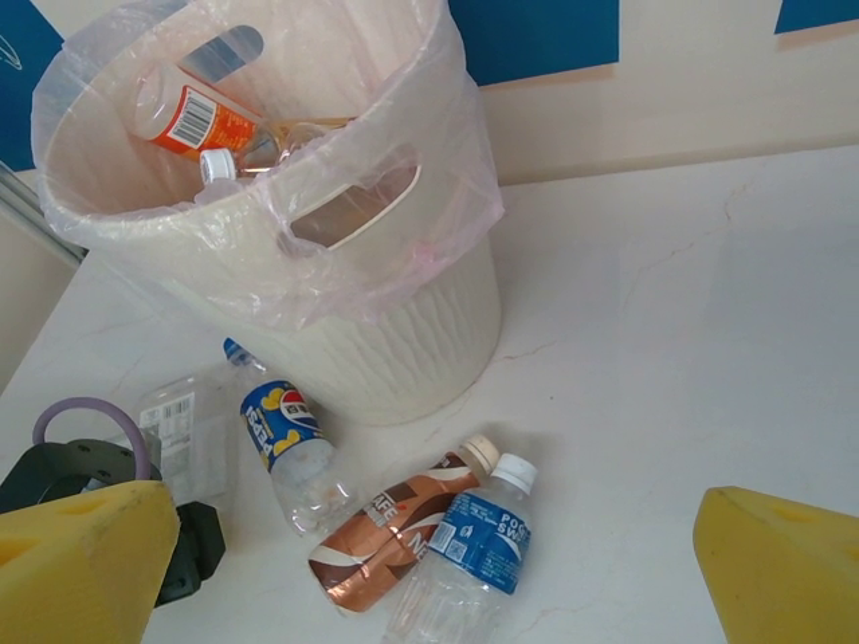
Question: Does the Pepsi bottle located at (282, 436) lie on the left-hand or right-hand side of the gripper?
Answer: left

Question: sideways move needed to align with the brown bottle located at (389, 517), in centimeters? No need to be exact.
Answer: left 3cm

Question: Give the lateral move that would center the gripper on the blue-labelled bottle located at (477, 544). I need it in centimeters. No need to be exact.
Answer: right 3cm

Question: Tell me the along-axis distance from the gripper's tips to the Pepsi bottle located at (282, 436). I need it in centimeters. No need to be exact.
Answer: 28cm

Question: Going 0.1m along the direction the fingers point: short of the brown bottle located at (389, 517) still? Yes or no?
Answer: yes

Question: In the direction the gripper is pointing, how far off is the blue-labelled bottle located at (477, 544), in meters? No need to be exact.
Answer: 0.18m

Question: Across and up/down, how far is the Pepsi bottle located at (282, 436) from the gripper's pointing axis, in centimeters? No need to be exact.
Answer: left 13cm, down 21cm

